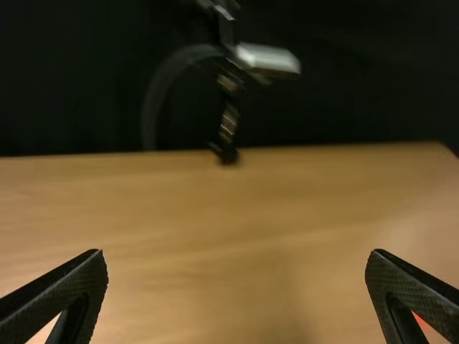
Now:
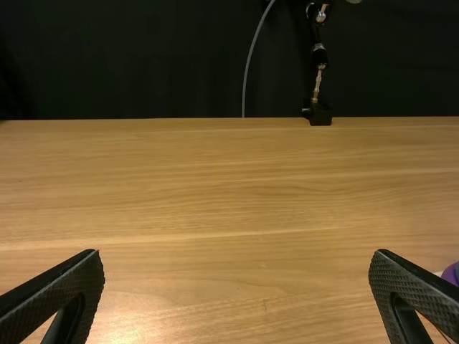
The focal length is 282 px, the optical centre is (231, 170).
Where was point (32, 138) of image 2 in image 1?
out of view
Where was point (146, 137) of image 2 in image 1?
[47, 198]
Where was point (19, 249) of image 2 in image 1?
out of view
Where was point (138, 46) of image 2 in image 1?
[30, 78]
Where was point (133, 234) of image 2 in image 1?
out of view
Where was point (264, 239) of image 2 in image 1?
out of view
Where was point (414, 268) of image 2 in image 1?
on the gripper
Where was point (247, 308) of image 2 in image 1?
out of view
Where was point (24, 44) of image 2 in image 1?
out of view
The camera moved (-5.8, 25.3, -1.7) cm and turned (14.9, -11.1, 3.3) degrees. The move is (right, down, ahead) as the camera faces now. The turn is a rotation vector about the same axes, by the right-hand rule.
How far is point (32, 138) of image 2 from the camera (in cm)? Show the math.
In image 1: out of view, so can't triangulate
Estimated depth: about 49.5 cm
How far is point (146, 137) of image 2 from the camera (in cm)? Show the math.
In image 1: (47, 198)
Lens distortion: small
Corrected for the turn = (47, 198) rotated by (-14.9, 11.1, -3.3) degrees = (112, 278)
Shift in y = 278 - 137 = 141 px
Pixels from centre = 278 - 170 = 108 px
Depth = (focal length * move down - pixels from centre * move ahead) / shift = (282 * 25.3 - 108 * (-1.7)) / 141 = (7134.6 - (-183.6)) / 141 = 7318.2 / 141 = 51.9 cm
